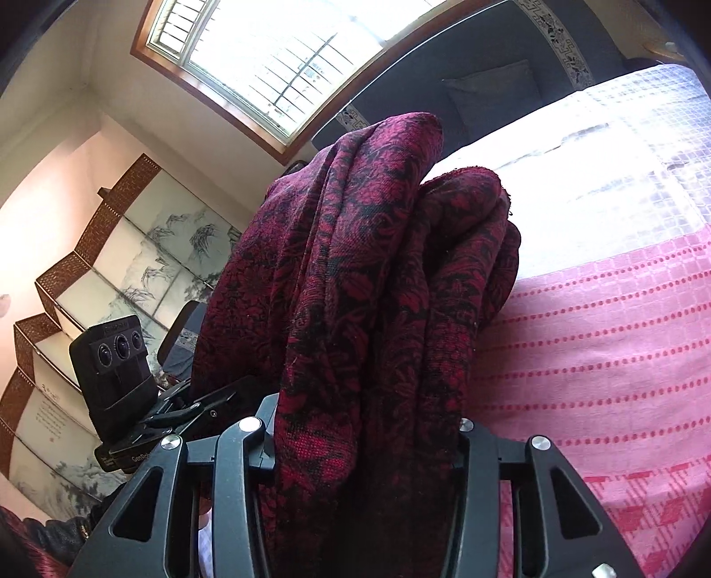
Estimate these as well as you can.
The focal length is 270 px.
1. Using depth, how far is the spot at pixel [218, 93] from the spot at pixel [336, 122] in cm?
~100.7 cm
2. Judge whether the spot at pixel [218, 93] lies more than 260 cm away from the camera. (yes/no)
no
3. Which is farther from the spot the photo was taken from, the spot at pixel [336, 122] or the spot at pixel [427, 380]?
The spot at pixel [336, 122] is the more distant one.
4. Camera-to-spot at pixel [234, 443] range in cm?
7.0 cm.
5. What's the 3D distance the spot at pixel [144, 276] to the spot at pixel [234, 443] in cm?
Around 217.9 cm.
